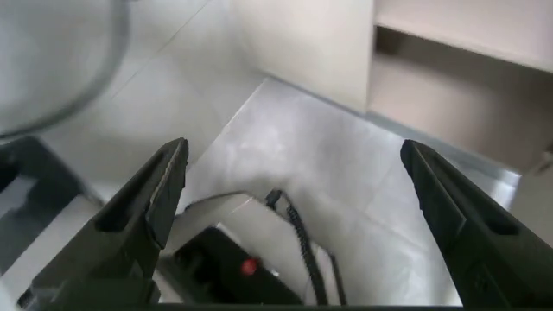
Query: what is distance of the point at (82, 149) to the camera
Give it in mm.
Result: 659 millimetres
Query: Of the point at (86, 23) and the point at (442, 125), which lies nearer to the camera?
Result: the point at (86, 23)
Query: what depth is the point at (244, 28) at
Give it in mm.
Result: 714 millimetres
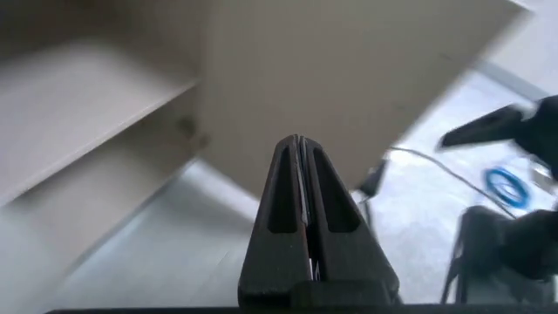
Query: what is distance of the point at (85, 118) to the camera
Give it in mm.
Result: 423 millimetres
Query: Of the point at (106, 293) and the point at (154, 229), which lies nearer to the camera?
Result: the point at (106, 293)
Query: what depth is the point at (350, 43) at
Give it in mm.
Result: 401 millimetres
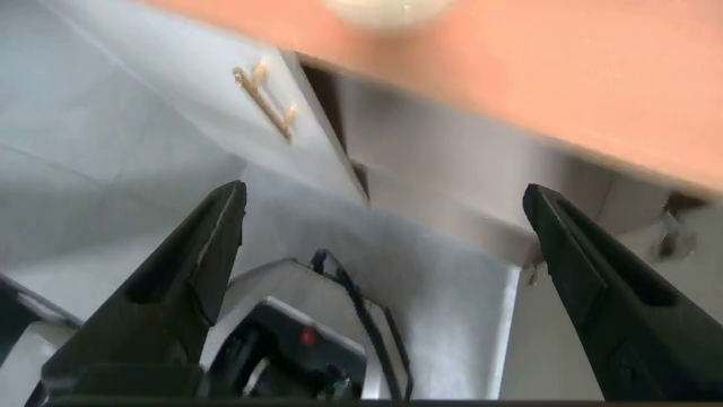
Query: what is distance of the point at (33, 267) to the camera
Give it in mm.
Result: 642 millimetres
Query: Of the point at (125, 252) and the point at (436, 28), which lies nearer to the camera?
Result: the point at (436, 28)
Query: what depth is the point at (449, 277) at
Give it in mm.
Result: 896 millimetres
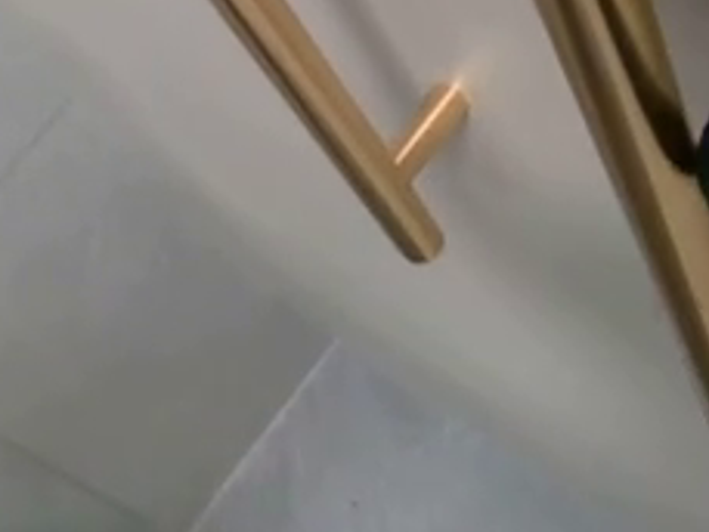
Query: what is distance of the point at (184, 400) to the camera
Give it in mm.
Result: 739 millimetres
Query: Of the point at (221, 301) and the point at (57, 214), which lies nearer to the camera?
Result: the point at (57, 214)
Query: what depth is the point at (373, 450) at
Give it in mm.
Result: 834 millimetres
